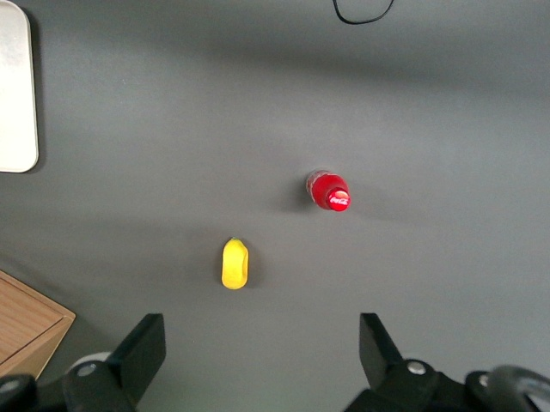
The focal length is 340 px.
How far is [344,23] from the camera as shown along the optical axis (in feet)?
1.791

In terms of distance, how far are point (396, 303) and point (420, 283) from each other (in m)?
0.059

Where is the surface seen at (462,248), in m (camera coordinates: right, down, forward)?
(0.339, 0.084, 0.637)

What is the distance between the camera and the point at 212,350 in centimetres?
65.5

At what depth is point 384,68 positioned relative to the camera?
0.565m

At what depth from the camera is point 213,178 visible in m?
0.586

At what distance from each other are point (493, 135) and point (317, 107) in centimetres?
31.3

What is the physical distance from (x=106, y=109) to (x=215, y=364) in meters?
0.501

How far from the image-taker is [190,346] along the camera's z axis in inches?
25.63

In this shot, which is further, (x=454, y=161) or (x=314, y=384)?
(x=314, y=384)

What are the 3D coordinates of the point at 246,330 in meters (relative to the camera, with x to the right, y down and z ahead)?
(-0.065, 0.243, 0.649)

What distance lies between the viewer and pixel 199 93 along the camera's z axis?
0.557 meters

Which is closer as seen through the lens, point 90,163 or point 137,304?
point 90,163

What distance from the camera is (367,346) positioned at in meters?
0.130

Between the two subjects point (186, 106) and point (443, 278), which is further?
point (443, 278)

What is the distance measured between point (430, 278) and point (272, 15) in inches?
21.18

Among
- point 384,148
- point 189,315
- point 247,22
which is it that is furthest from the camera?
point 189,315

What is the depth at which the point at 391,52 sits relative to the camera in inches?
22.05

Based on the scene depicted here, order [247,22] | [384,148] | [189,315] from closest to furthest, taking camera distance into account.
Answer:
[247,22], [384,148], [189,315]

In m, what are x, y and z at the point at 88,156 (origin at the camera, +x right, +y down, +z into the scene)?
(-0.319, -0.078, 0.569)

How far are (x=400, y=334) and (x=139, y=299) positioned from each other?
1.678 feet

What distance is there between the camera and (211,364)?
26.02 inches

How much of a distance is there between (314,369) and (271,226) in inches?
12.12
